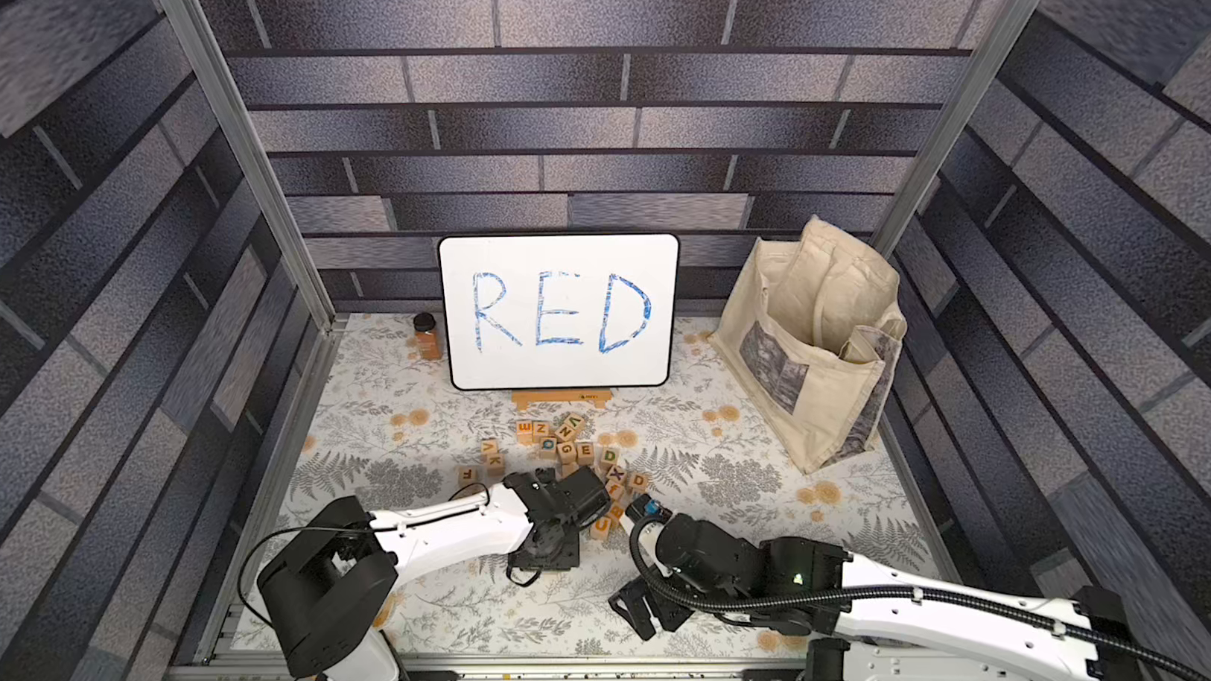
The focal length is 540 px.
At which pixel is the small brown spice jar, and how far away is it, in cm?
(427, 337), 110.1 cm
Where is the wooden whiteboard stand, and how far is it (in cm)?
(522, 397), 105.8 cm
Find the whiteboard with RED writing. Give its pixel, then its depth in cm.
(522, 311), 97.9 cm
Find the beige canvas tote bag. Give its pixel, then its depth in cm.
(808, 328), 105.4 cm
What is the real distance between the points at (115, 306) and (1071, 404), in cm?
123.1
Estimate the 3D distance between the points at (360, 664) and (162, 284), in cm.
58.1
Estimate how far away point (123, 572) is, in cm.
69.3
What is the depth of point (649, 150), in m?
0.976
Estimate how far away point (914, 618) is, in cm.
46.8
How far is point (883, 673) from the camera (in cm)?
60.5
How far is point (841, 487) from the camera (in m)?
0.962
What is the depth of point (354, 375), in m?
1.131
